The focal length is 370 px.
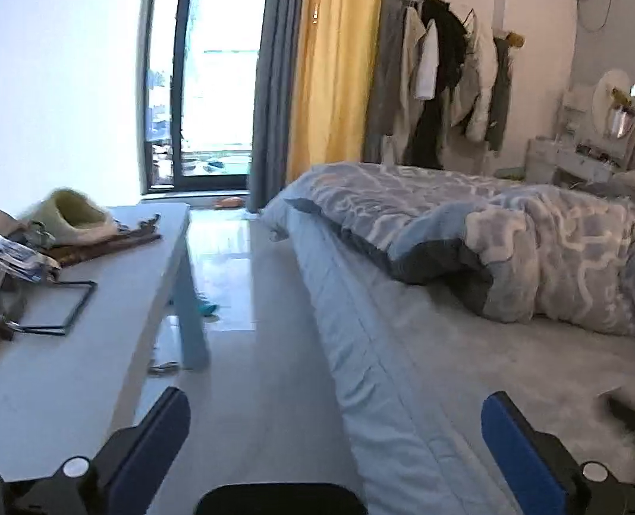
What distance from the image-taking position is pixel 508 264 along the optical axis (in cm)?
42.6

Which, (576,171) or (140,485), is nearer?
(140,485)

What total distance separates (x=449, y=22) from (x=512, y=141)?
1097mm

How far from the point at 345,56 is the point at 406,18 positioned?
406 millimetres

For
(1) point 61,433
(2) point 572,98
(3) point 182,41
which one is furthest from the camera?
(2) point 572,98

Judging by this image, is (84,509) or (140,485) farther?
(140,485)

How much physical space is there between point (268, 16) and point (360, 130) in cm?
84.0

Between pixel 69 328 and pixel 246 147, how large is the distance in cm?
210.8

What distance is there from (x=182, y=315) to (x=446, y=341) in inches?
27.51

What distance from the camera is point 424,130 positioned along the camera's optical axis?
186.7cm

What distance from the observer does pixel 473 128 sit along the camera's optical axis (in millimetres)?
1996

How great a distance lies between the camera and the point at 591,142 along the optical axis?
6.419 ft

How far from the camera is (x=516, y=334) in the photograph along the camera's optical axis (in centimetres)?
46.5

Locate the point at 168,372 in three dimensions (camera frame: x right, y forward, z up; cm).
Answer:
(-42.2, 93.0, -31.3)

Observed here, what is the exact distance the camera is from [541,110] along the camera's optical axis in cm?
220.0

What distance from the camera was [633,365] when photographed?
0.406 metres

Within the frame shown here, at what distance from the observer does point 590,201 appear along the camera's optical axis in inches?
22.79

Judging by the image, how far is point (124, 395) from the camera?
0.310m

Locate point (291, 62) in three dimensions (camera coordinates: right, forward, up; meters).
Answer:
(-0.143, 1.726, 1.031)

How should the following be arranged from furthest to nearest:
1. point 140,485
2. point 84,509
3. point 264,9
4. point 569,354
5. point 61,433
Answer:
point 264,9
point 569,354
point 61,433
point 140,485
point 84,509

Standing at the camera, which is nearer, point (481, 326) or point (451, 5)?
point (481, 326)

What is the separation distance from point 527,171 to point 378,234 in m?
2.349

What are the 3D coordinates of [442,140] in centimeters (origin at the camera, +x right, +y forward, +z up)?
(70.9, 194.6, 68.6)
